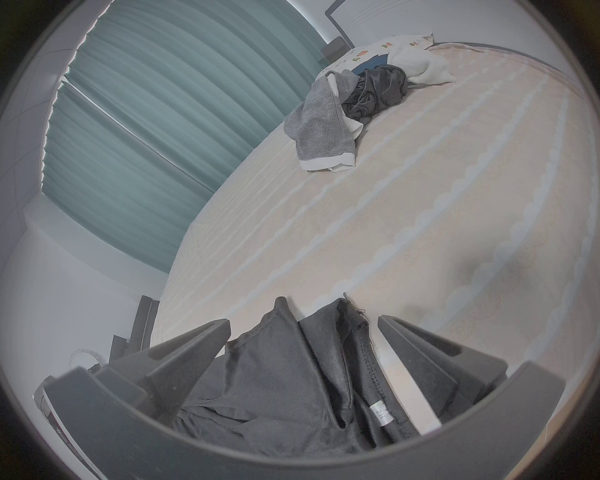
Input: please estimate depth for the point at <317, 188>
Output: 283 millimetres
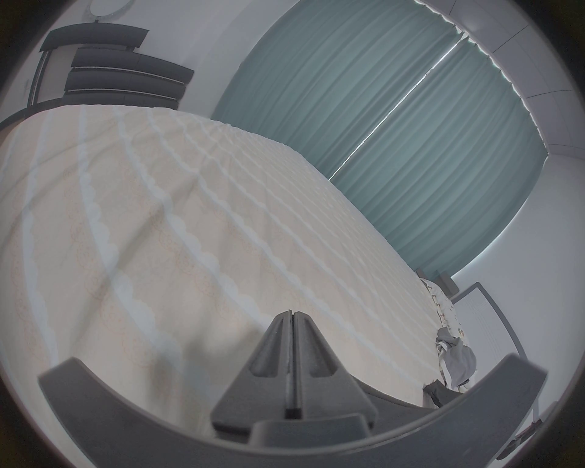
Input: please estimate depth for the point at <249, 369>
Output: 48 millimetres
